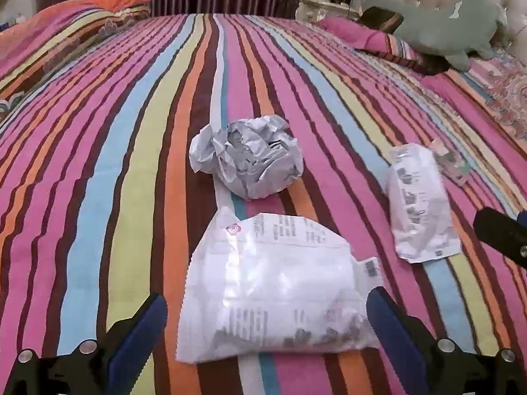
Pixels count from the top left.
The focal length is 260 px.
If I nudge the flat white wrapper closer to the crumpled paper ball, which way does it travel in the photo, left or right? Left.
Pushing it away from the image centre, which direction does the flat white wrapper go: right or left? Right.
